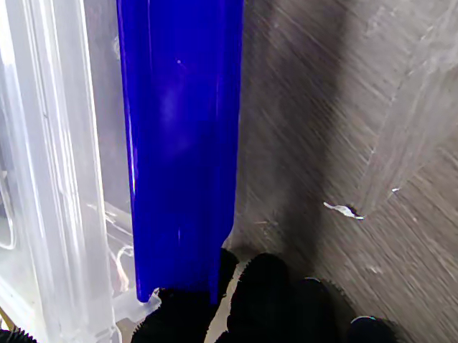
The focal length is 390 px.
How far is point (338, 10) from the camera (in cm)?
10.1
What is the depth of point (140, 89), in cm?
9.2
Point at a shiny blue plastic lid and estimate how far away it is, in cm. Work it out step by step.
Position in the image: (175, 109)
Edges: (125, 119), (238, 119)
Span in the image = 238 - 125 = 113 px
Actual span ≈ 2.8 cm
Distance = focal length × actual span / span in the image = 390 × 2.8 / 113 = 9.7 cm
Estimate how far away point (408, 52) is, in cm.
9.2
